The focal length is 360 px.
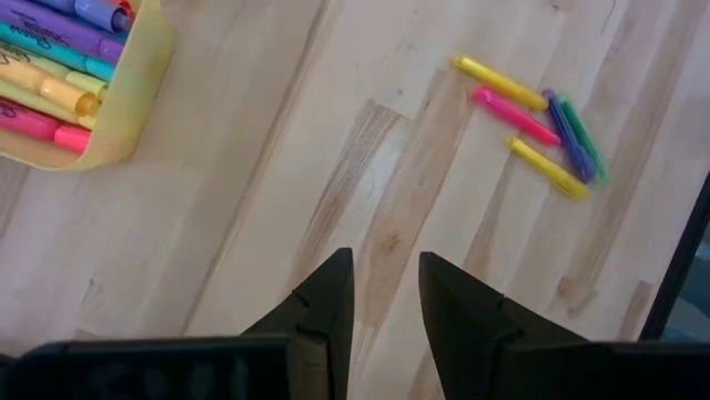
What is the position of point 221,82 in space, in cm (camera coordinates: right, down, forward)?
(-10.2, -9.0, 26.8)

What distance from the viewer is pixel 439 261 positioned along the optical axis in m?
0.098

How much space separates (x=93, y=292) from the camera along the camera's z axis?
10.36 inches

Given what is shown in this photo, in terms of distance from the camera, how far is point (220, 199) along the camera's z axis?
27.2 cm

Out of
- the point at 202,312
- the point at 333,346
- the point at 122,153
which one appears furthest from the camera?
the point at 202,312

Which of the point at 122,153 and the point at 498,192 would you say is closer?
the point at 122,153

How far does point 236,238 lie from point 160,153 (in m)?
0.084

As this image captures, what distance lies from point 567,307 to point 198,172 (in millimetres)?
330

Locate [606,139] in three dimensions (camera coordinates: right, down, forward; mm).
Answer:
(218, -56, 312)

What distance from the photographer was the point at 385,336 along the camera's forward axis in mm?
295

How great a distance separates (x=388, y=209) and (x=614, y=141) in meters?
0.211

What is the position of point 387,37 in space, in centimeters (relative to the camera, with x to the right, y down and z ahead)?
(2.3, -13.1, 28.3)

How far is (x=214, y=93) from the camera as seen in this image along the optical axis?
268mm

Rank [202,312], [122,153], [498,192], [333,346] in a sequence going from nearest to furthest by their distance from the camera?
[333,346]
[122,153]
[202,312]
[498,192]

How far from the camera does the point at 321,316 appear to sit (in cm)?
6.6

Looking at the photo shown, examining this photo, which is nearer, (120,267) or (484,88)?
(120,267)

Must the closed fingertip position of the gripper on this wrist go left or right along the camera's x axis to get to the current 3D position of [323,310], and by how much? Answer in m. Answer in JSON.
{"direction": "left", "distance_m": 0.017}

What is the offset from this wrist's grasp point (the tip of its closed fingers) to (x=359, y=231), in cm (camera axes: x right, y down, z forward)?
(-0.9, 0.3, 17.8)

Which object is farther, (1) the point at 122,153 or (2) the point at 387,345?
(2) the point at 387,345

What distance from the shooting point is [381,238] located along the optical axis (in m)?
0.290

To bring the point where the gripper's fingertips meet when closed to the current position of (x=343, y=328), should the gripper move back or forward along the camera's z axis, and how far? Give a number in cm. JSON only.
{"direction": "back", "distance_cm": 3.1}

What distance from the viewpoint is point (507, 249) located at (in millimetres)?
305

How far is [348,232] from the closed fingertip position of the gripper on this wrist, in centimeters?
17.8

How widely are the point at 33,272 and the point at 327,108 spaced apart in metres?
0.245

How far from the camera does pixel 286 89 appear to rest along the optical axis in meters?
0.275

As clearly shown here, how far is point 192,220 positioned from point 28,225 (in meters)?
0.112

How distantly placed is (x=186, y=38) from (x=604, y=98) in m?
0.346
